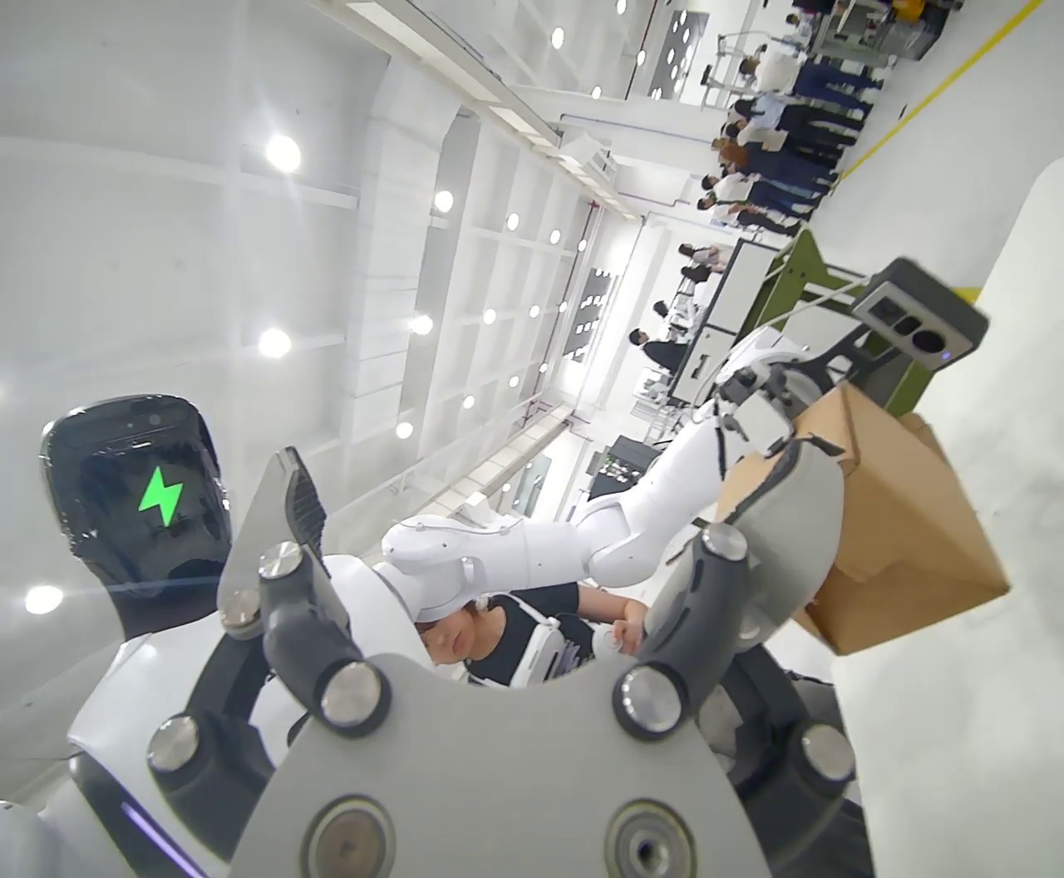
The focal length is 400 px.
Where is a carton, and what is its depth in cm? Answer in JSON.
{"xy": [914, 562], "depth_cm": 14.0}
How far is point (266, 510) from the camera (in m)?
0.10
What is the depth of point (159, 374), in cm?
351.7
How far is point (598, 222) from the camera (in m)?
6.87
